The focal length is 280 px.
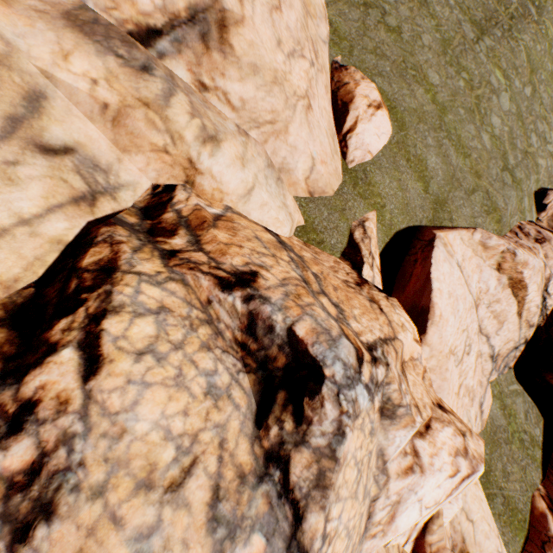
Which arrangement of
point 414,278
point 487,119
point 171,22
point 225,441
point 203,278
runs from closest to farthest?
point 225,441, point 203,278, point 171,22, point 414,278, point 487,119

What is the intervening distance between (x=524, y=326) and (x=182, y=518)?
14849 mm

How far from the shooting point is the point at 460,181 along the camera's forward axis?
11242 millimetres

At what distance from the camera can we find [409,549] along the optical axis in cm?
742

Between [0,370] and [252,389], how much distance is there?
8.02 feet

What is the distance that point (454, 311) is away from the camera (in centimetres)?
848

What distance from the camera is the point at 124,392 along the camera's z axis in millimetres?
2447

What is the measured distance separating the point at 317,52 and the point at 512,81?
12646mm

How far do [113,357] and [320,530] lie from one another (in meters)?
2.64

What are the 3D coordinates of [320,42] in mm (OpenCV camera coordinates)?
(1567, -8229, 9734)

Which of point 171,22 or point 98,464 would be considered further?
point 171,22

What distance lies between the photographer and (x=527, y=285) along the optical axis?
35.6 feet

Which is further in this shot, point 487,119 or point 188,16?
point 487,119

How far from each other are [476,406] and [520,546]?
14.7ft

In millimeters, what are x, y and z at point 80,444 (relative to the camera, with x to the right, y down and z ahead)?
(-1526, 1311, 2156)

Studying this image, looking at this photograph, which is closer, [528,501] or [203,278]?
[203,278]

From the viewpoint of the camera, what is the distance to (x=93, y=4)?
5109mm

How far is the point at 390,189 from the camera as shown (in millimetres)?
9461

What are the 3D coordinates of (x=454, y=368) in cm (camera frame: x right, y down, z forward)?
(576, 298, 897)

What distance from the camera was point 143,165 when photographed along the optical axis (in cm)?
488

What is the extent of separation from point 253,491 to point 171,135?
508 cm

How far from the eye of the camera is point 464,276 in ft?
31.0

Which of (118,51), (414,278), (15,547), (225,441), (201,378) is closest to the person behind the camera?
(15,547)
